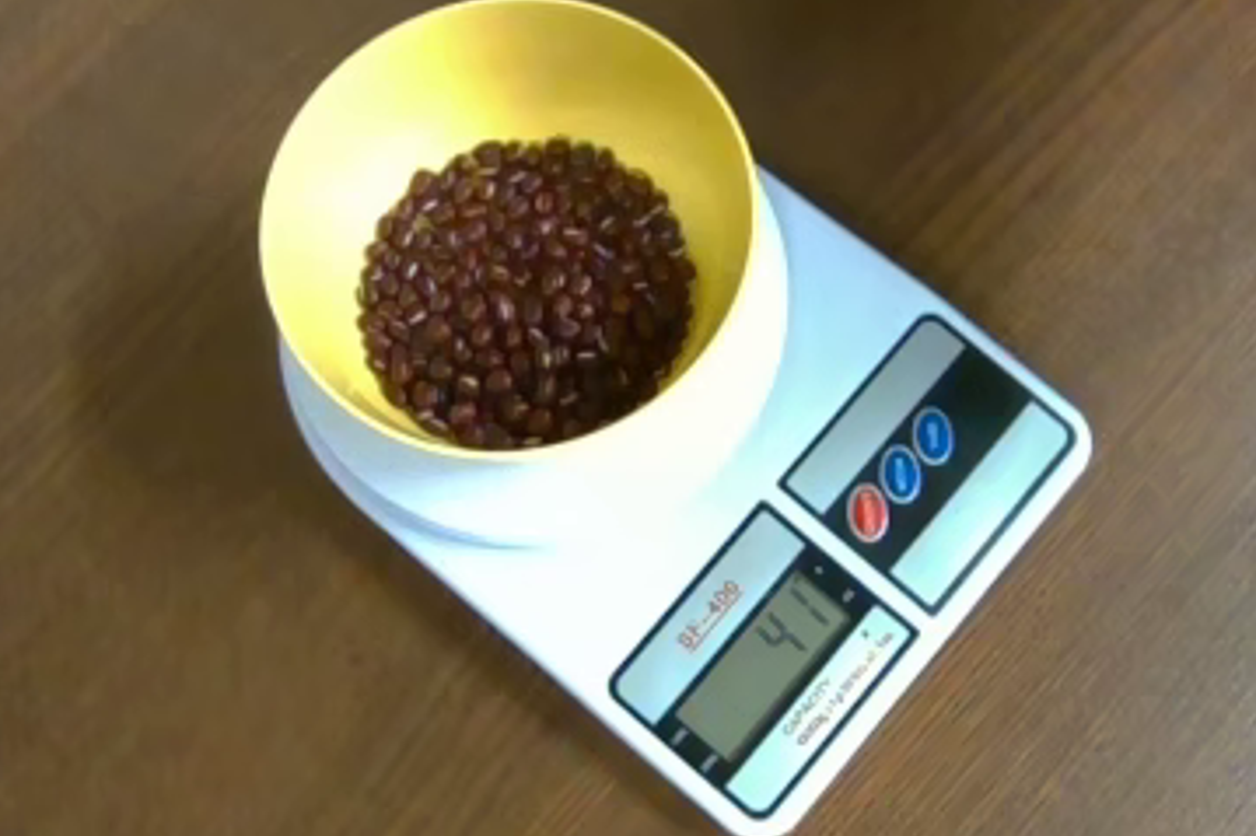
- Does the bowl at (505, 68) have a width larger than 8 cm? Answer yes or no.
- yes
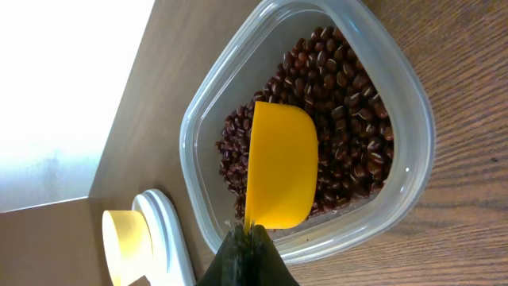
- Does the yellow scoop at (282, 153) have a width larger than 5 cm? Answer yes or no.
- no
